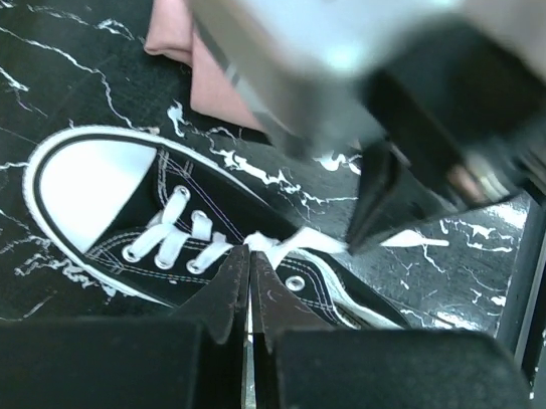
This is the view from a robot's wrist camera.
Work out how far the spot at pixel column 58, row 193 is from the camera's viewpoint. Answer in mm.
Estimated at 194 millimeters.
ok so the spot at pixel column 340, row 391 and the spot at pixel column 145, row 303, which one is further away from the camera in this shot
The spot at pixel column 145, row 303, I'd say.
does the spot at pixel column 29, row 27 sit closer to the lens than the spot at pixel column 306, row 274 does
no
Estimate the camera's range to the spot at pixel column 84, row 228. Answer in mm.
Roughly 196 millimeters.
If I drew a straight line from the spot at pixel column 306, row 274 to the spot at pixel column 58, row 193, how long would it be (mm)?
Estimated: 132 millimeters.
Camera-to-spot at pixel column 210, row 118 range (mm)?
That's 262 millimeters.
